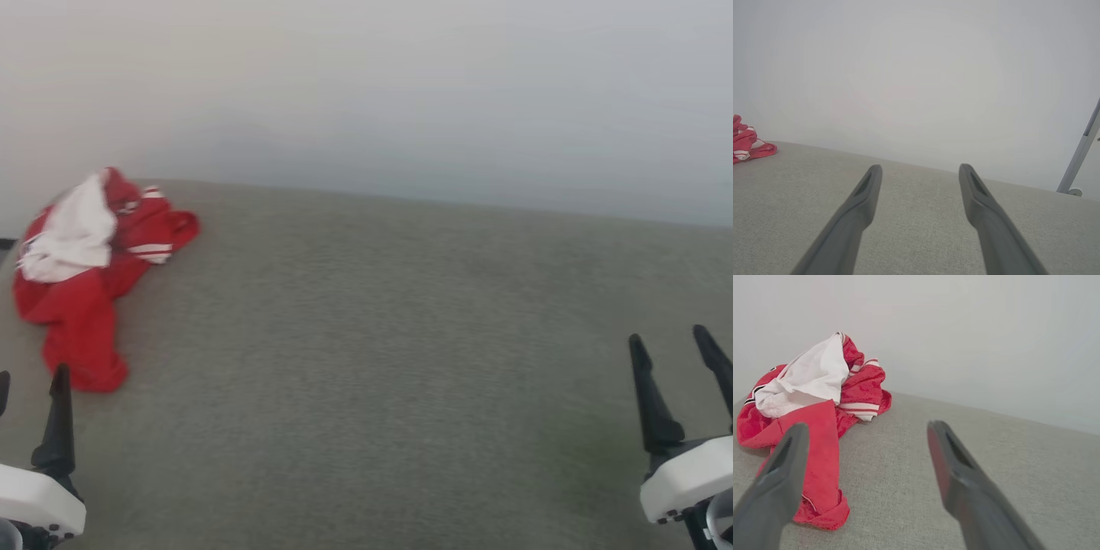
How far does pixel (828,501) sit from the garment seen at (815,417)? Round it. Answer: That's roughly 0.08 m.
How far does pixel (880,432) sit from pixel (1002,516)? Round it. Answer: That's roughly 0.33 m.
How far does pixel (1042,446) sit from pixel (1023,447)? Round it. Answer: That's roughly 0.03 m.
How far does pixel (946,452) sit from pixel (975,351)? Round it. Answer: That's roughly 0.58 m.
What is the distance between the camera and pixel (1002,516)? Round it. Answer: 0.07 m from the camera.
In this picture, how far from the camera is the garment seen at (815,417)? Round it. Answer: 0.29 m from the camera.
distance from camera to pixel (946,452)? Round it. Answer: Roughly 0.09 m.
What's the depth to pixel (1042,446)? Round it. Answer: Roughly 0.44 m.
